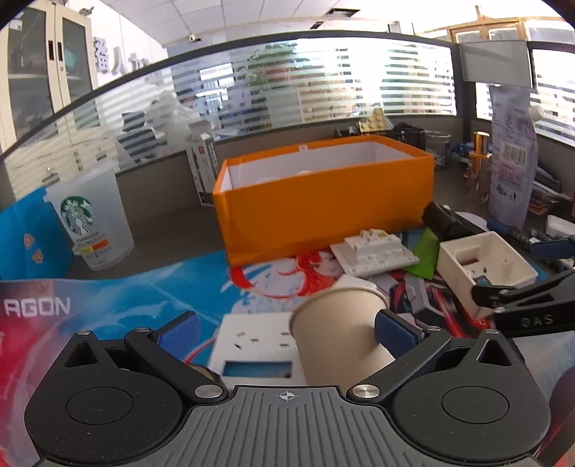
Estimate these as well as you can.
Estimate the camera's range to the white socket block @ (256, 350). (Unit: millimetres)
214 millimetres
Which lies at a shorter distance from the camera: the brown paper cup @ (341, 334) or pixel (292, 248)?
The brown paper cup @ (341, 334)
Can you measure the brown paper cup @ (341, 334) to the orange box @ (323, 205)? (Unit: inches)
7.6 inches
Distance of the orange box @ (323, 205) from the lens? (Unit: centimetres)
30.7 centimetres
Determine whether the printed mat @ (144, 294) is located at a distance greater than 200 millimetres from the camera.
Yes
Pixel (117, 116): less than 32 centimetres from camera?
No
